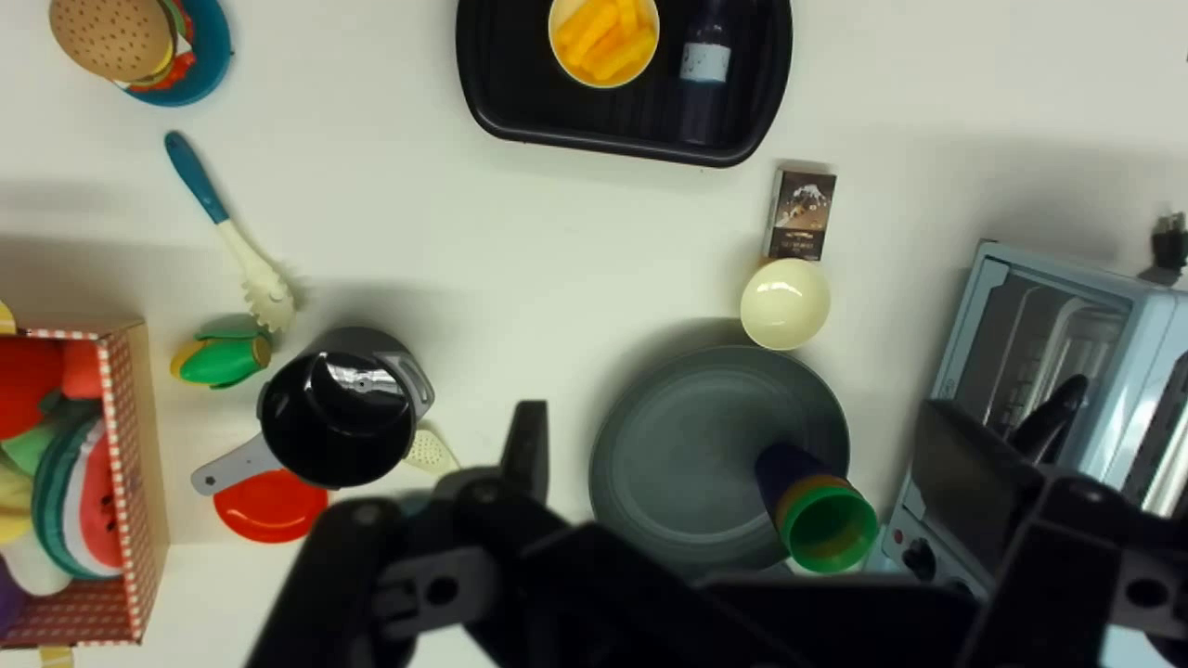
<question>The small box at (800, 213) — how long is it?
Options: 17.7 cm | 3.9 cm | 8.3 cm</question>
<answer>8.3 cm</answer>
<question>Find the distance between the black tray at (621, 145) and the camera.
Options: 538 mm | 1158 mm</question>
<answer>538 mm</answer>
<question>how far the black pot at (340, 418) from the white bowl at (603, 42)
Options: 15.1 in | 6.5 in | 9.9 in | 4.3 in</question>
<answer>15.1 in</answer>
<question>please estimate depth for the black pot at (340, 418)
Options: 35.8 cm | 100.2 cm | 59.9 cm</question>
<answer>59.9 cm</answer>
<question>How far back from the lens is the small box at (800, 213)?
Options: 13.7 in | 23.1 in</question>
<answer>23.1 in</answer>
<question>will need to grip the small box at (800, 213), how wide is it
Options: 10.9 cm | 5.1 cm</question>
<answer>5.1 cm</answer>
